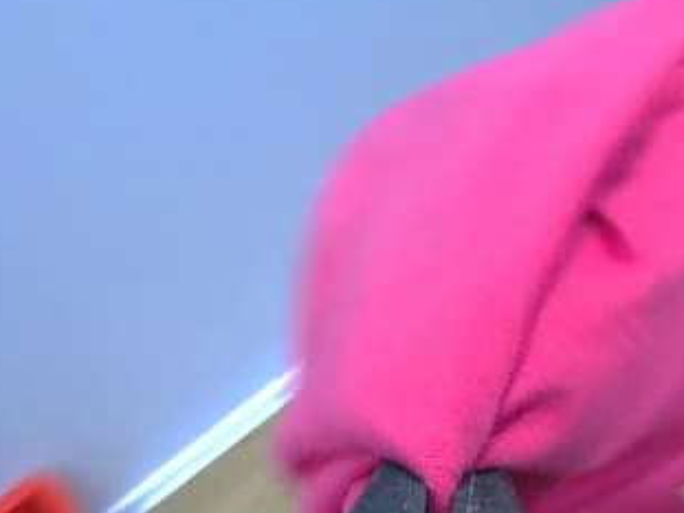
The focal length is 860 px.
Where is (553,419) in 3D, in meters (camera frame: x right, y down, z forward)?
(0.032, 0.024, 0.126)

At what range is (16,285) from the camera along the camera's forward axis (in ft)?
1.73

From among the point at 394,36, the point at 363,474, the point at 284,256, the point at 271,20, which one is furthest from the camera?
the point at 284,256

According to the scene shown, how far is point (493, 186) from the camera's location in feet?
0.46

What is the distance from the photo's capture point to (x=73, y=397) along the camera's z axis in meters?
0.60

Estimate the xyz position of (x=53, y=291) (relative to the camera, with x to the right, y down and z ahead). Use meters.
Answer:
(-0.169, 0.023, 0.545)

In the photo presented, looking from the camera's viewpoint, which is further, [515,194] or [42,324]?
[42,324]

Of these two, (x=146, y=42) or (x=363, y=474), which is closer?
(x=363, y=474)

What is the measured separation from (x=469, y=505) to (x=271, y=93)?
46.5 cm

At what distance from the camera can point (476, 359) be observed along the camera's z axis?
121mm

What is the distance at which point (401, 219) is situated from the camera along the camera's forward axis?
144 millimetres

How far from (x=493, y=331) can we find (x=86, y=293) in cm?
47.1

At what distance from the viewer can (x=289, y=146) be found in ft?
1.91

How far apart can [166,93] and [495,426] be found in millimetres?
419

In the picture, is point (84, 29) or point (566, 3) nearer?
point (84, 29)

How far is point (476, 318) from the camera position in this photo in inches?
4.93

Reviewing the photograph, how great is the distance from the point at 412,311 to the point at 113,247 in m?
0.44

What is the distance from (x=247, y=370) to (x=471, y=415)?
1.909 feet

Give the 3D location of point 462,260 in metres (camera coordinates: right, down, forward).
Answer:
(0.019, 0.001, 0.133)

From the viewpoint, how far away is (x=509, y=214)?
0.445 feet

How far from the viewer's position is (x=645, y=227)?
14.3 cm

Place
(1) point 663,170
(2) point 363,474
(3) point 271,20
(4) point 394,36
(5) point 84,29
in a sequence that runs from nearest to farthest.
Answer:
(2) point 363,474 → (1) point 663,170 → (5) point 84,29 → (3) point 271,20 → (4) point 394,36
